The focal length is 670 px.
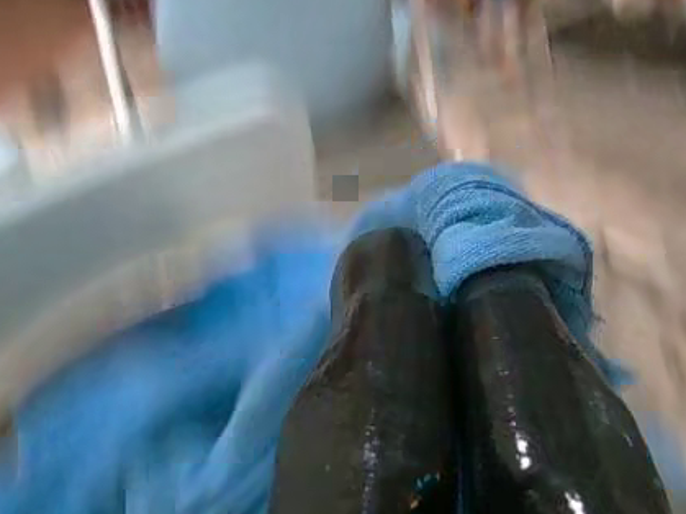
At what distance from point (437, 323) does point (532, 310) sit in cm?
1.1

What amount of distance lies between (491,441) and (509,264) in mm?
26

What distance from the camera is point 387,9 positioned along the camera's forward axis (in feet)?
2.861

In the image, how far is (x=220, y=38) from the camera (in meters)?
0.832

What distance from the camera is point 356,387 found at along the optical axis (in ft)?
0.209

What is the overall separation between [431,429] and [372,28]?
861mm

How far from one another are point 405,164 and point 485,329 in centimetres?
80.8

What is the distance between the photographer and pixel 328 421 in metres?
0.062

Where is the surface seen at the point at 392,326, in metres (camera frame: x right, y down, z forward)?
(0.005, 0.007, 0.069)

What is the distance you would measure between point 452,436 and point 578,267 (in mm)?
35

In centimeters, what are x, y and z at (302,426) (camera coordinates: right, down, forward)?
(-0.4, 1.6, 6.4)

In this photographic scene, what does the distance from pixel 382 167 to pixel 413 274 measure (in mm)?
795

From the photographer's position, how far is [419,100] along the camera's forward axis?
965 mm

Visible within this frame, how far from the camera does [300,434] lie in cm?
6.3

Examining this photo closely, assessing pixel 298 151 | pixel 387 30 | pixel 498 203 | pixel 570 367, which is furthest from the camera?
pixel 387 30

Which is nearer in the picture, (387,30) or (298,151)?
(298,151)

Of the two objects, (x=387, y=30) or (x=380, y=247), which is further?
(x=387, y=30)

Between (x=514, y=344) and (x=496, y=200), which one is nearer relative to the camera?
(x=514, y=344)

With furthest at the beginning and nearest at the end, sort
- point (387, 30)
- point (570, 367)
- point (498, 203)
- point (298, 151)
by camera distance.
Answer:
1. point (387, 30)
2. point (298, 151)
3. point (498, 203)
4. point (570, 367)

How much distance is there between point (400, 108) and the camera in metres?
0.963

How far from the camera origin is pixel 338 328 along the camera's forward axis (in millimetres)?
74

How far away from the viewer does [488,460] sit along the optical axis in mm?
61

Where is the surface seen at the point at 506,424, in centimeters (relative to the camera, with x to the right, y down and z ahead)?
(1.5, 1.6, 6.1)
